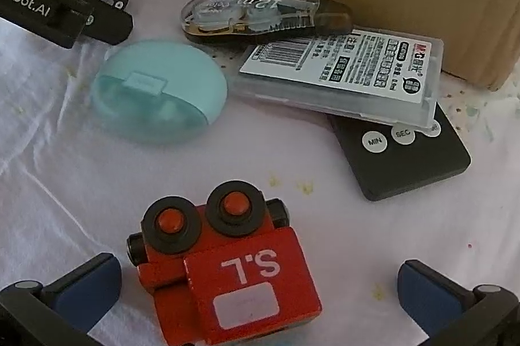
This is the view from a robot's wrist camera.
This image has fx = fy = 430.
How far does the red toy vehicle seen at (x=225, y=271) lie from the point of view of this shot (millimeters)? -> 122mm
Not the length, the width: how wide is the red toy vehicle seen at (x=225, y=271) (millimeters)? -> 49mm
